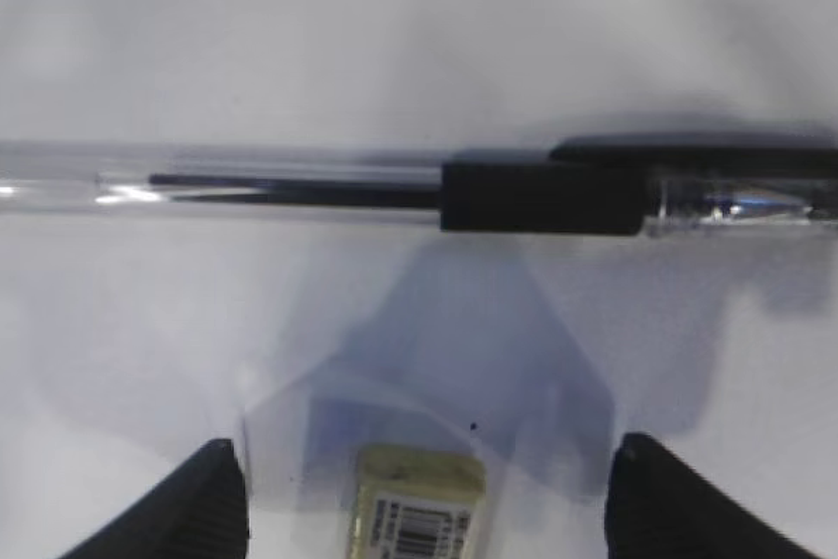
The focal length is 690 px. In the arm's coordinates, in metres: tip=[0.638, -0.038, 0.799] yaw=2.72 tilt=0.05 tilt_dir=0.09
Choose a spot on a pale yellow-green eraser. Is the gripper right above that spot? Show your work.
Pale yellow-green eraser: pixel (414, 527)
Going straight down, the gripper lands at: (421, 455)
Gap right in the image ≈ -0.001 m
Gap up in the image ≈ -0.007 m
Image right, in the arm's axes = (cos(yaw), sin(yaw)) = (cos(2.72), sin(2.72)) = (-0.912, 0.409)
Image up, in the arm's axes = (-sin(yaw), cos(yaw)) = (-0.409, -0.912)
Move = gap right * image right + gap up * image up = -0.001 * (-0.912, 0.409) + (-0.007) * (-0.409, -0.912) = (0.004, 0.006) m
Goal = tip + move = (0.638, -0.038) + (0.004, 0.006) = (0.642, -0.032) m
Length of the move = sqrt(0.004^2 + 0.006^2) = 0.007 m
Lined up (within 0.02 m)? 0.007 < 0.02, so yes
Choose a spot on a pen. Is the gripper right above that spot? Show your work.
Pen: pixel (609, 190)
Going straight down, the gripper lands at: (421, 455)
Gap right in the image ≈ 0.027 m
Gap up in the image ≈ 0.048 m
Image right, in the arm's axes = (cos(yaw), sin(yaw)) = (cos(2.72), sin(2.72)) = (-0.912, 0.409)
Image up, in the arm's axes = (-sin(yaw), cos(yaw)) = (-0.409, -0.912)
Move = gap right * image right + gap up * image up = 0.027 * (-0.912, 0.409) + 0.048 * (-0.409, -0.912) = (-0.044, -0.033) m
Goal = tip + move = (0.638, -0.038) + (-0.044, -0.033) = (0.594, -0.071) m
Length of the move = sqrt((-0.044)^2 + (-0.033)^2) = 0.055 m
Lined up (within 0.02 m)? 0.055 >= 0.02, so no
